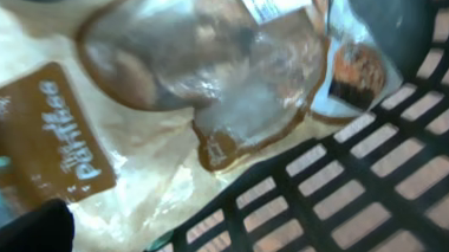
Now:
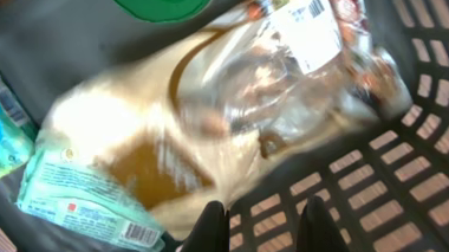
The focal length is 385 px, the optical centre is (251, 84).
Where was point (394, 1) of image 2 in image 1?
out of view
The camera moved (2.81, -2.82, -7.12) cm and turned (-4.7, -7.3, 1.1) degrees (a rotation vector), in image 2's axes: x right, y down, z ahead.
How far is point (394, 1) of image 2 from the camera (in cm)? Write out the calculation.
Same point in image 1: out of view, so can't triangulate
Depth ≈ 28.2 cm
